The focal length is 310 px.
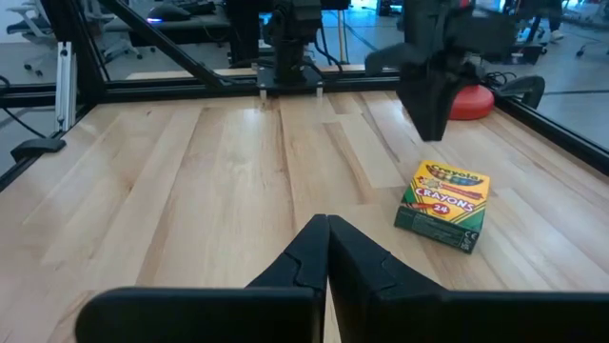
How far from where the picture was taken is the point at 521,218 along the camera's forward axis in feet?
1.031

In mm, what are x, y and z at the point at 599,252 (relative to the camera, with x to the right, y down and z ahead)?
(271, 71, 278)

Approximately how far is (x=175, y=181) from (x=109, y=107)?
300mm

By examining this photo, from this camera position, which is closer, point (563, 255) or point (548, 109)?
point (563, 255)

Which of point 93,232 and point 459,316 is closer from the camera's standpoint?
point 459,316

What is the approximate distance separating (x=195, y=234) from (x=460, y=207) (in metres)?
0.253

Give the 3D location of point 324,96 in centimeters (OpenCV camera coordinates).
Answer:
(4.3, -14.8, 59.5)

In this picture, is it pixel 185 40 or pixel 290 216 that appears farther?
pixel 185 40

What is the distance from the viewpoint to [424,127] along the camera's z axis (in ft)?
1.177

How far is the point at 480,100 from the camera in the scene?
0.511 meters

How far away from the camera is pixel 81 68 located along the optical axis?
0.531m

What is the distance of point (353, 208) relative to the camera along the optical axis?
32.9 centimetres

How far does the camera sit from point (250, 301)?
3.4 cm

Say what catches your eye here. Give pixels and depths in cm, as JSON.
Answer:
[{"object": "yellow-green crayon box", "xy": [444, 204], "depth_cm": 29.0}]

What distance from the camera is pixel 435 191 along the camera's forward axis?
306mm

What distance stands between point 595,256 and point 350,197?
0.226 meters

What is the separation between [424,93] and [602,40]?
5.278m

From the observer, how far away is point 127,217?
0.317 meters
